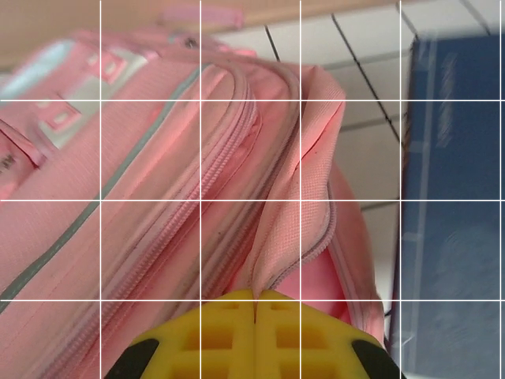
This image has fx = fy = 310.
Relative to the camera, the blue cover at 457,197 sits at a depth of 0.161m.
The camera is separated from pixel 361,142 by 0.354m.
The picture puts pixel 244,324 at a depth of 0.070m.
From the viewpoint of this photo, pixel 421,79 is 0.174m away.
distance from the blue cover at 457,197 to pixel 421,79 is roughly 0.068m
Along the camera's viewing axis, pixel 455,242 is 0.158m out.
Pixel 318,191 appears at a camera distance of 0.116m.
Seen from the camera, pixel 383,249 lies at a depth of 0.298m.
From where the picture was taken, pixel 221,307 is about 0.079m away.
